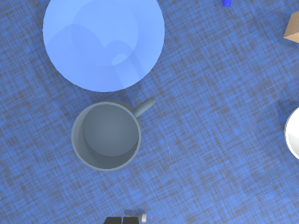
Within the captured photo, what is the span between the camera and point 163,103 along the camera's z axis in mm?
478

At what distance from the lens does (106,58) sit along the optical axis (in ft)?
1.53

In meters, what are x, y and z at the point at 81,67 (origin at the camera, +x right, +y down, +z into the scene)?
(-0.103, -0.068, 0.461)

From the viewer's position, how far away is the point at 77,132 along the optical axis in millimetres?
430

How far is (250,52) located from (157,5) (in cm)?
16.1

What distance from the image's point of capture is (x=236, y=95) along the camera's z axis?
479mm

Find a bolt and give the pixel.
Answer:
[140,217]

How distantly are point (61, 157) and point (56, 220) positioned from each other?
102 millimetres

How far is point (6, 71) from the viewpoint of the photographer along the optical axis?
468 millimetres

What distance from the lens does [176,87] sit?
0.48m

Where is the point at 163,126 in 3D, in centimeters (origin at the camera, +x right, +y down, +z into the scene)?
(2.2, 2.2, 48.1)

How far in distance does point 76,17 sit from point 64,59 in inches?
2.66

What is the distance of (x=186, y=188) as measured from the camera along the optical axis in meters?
0.49

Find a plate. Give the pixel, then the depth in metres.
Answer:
(103,30), 0.462 metres

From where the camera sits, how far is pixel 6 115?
0.47 meters

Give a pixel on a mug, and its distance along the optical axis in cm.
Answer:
(109, 134), 47.6 cm

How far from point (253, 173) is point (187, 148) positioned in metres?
0.11
